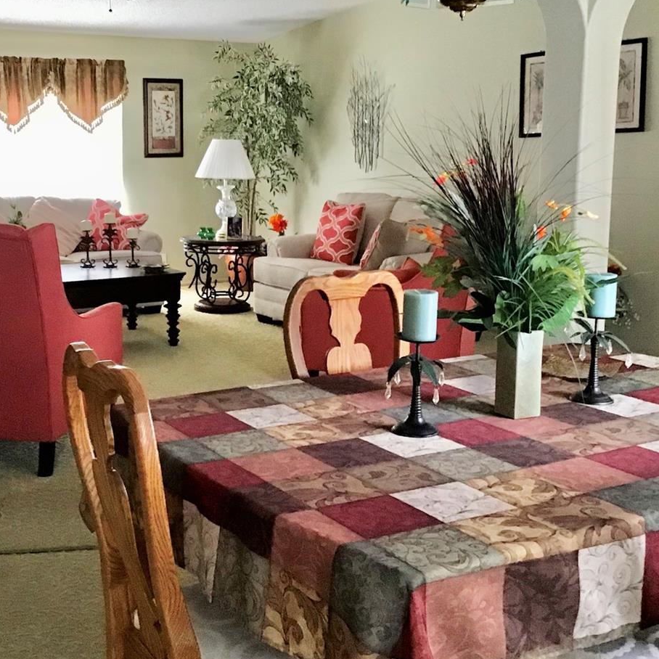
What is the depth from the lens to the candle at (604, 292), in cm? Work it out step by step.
Opposite edges: (602, 272), (602, 319)
Real size across the line of sight ≈ 11.6 cm
Size in the image = 319 − 272 = 47 px
Focal length ≈ 1040 px
Depth = focal length × real size ÷ size in the image = 1040 × 11.6 ÷ 47 = 256.7 cm
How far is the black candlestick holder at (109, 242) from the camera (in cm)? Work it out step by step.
Opposite edges: (110, 223), (110, 268)
Real size across the line of sight ≈ 32.4 cm
Size in the image = 268 − 223 = 45 px
Depth = focal length × real size ÷ size in the image = 1040 × 32.4 ÷ 45 = 748.8 cm
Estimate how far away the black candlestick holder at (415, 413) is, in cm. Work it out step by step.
Opposite edges: (420, 343), (400, 436)
Real size across the line of sight ≈ 21.2 cm
Size in the image = √((420 − 400)² + (436 − 343)²) = 95 px
Depth = focal length × real size ÷ size in the image = 1040 × 21.2 ÷ 95 = 232.1 cm
